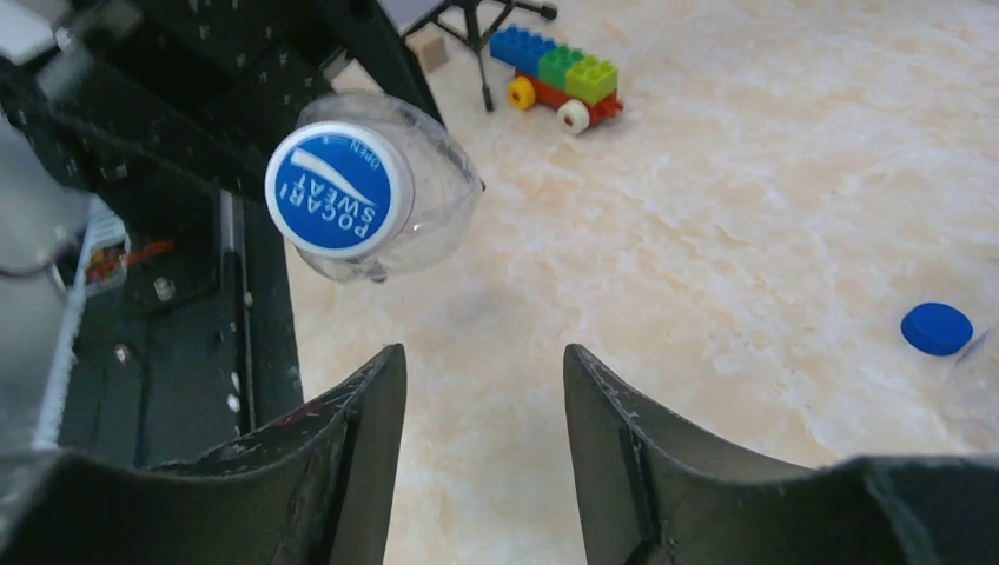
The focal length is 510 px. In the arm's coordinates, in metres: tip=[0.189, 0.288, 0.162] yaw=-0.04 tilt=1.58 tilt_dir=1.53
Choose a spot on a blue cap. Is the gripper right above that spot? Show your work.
Blue cap: pixel (938, 330)
Going straight down, the gripper lands at: (522, 513)
Gap right in the image ≈ 0.239 m
Gap up in the image ≈ 0.085 m
Image right, in the arm's axes = (cos(yaw), sin(yaw)) = (cos(-0.04), sin(-0.04)) = (0.999, -0.040)
Image up, in the arm's axes = (-sin(yaw), cos(yaw)) = (0.040, 0.999)
Move = gap right × image right + gap up × image up = 0.239 × (0.999, -0.040) + 0.085 × (0.040, 0.999) = (0.242, 0.075) m
New position = tip + move = (0.189, 0.288) + (0.242, 0.075) = (0.431, 0.363) m
Distance to move = √(0.242² + 0.075²) = 0.253 m
Lined up (within 0.02 m)? 0.253 ≥ 0.02, so no
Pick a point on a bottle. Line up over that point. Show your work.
Bottle: pixel (372, 183)
Going straight down, the gripper lands at: (522, 513)
Gap right in the image ≈ -0.017 m
Gap up in the image ≈ 0.005 m
Image right, in the arm's axes = (cos(yaw), sin(yaw)) = (cos(-0.04), sin(-0.04)) = (0.999, -0.040)
Image up, in the arm's axes = (-sin(yaw), cos(yaw)) = (0.040, 0.999)
Move = gap right × image right + gap up × image up = -0.017 × (0.999, -0.040) + 0.005 × (0.040, 0.999) = (-0.017, 0.006) m
New position = tip + move = (0.189, 0.288) + (-0.017, 0.006) = (0.172, 0.294) m
Distance to move = √((-0.017)² + 0.006²) = 0.018 m
Already lined up (within 0.02 m)? 0.018 < 0.02, so yes
